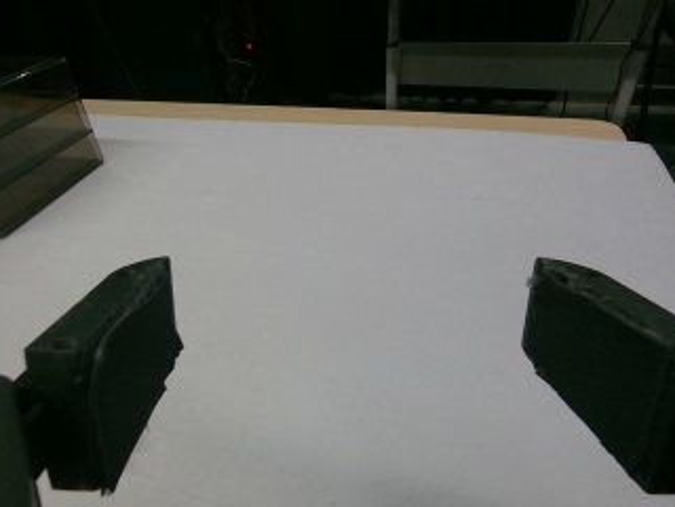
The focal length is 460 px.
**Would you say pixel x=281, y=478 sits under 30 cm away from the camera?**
yes

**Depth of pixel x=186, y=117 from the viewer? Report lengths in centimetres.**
roughly 53.0 cm

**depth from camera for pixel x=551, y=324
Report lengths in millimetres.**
roughly 92 mm

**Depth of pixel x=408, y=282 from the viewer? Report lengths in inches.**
roughly 11.2 in

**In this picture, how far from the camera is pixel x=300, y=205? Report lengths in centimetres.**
roughly 35.6 cm

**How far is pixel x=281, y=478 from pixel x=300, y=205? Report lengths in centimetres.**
roughly 21.0 cm

